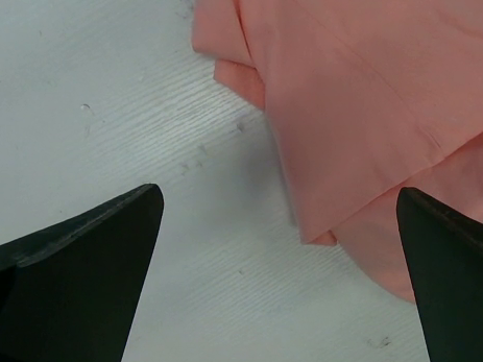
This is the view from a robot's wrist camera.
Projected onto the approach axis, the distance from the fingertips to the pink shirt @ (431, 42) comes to 152 millimeters.
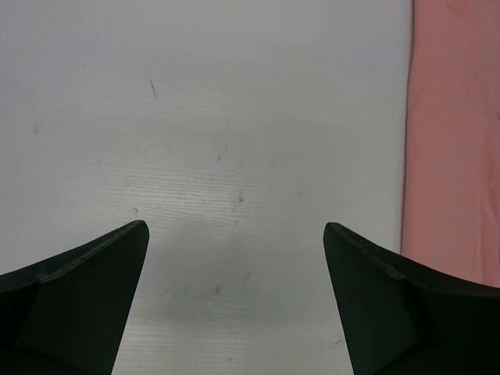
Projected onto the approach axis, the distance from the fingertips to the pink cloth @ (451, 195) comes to 121 millimeters.
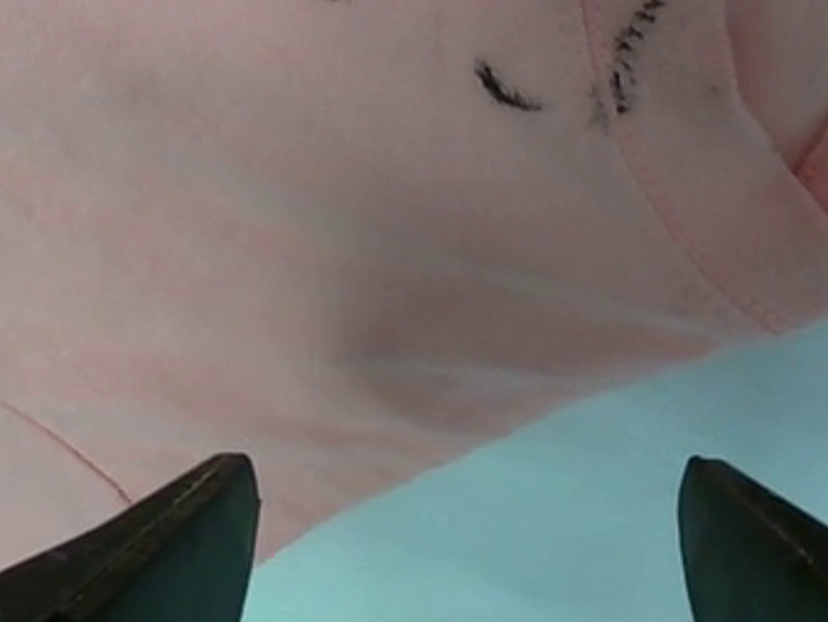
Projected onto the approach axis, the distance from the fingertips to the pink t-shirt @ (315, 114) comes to 43 millimeters.
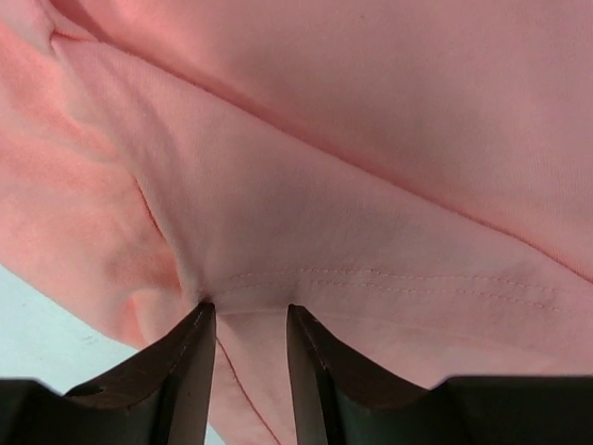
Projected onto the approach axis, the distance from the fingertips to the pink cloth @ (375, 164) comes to 20 millimeters.
